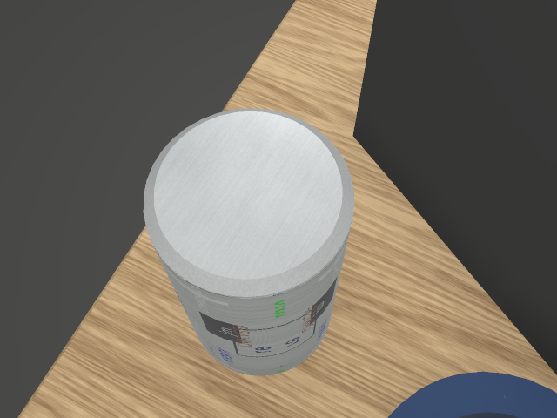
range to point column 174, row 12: 1.39 meters
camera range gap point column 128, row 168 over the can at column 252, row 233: 1.03 meters
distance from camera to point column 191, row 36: 1.36 meters
